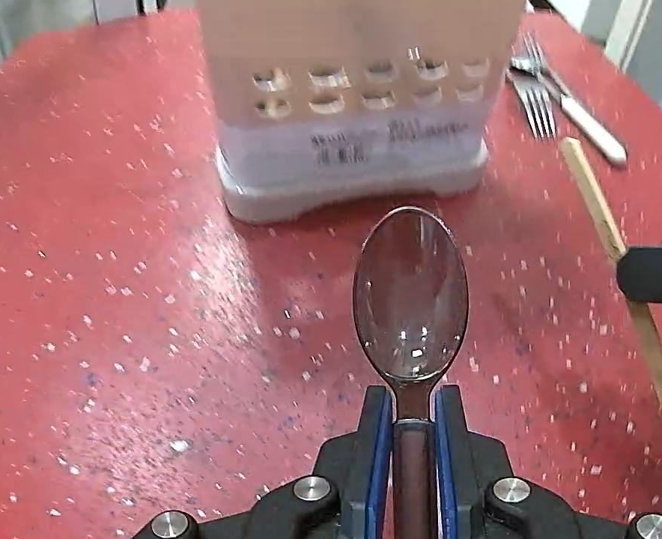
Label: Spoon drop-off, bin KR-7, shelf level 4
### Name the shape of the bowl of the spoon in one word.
Oval

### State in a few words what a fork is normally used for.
Picking up and eating food

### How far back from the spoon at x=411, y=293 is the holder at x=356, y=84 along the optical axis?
6 cm

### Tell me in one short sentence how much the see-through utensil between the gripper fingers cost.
I can't tell its price from the photo.

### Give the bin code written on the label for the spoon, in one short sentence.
The bin code is KR-7.

